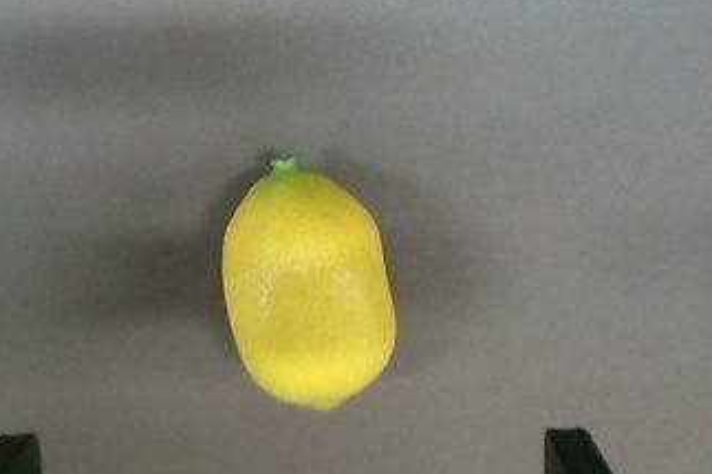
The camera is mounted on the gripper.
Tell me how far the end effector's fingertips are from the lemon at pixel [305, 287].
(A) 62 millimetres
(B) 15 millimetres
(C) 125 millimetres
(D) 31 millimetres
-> C
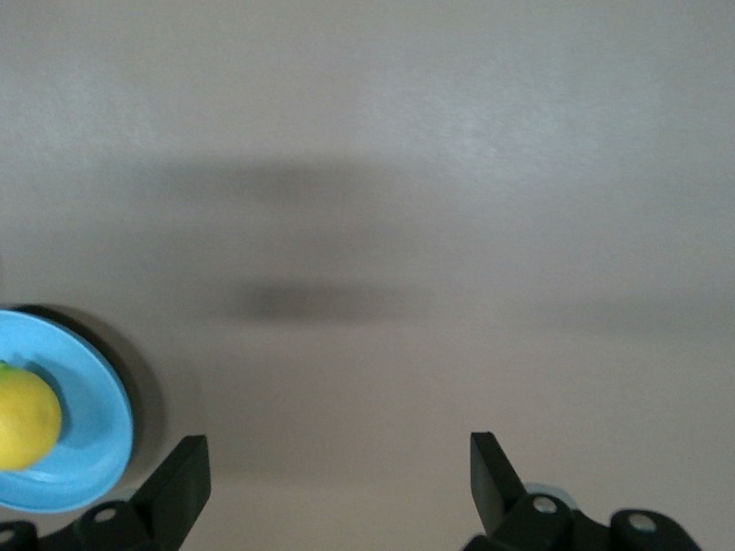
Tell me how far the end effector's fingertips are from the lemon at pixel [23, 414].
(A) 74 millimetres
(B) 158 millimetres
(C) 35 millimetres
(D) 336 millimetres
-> D
